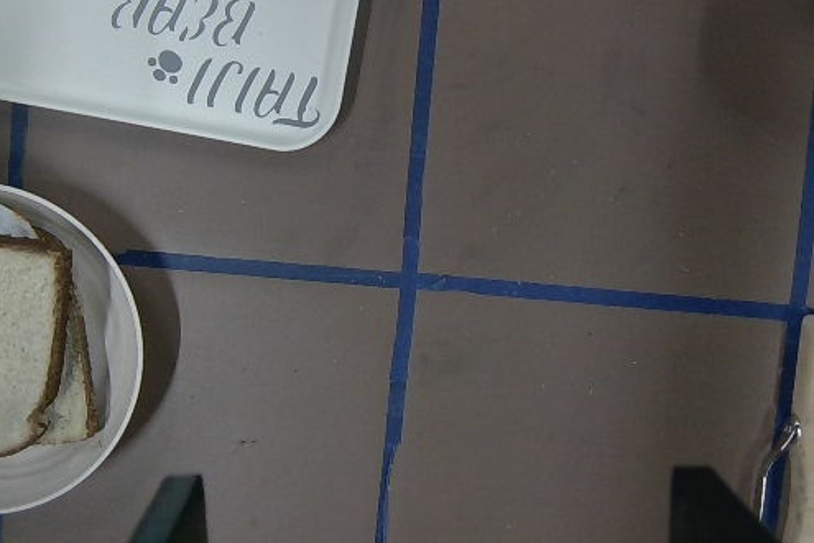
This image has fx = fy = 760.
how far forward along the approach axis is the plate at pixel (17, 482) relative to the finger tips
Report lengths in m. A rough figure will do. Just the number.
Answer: 0.29
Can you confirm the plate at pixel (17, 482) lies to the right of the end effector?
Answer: No
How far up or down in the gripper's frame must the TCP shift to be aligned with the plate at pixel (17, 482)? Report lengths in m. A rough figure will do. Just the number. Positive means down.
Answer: 0.14
